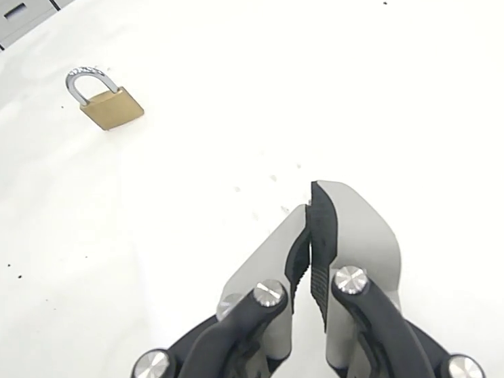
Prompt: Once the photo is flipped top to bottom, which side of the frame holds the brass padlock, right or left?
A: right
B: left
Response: B

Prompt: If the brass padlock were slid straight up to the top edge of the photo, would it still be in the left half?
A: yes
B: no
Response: A

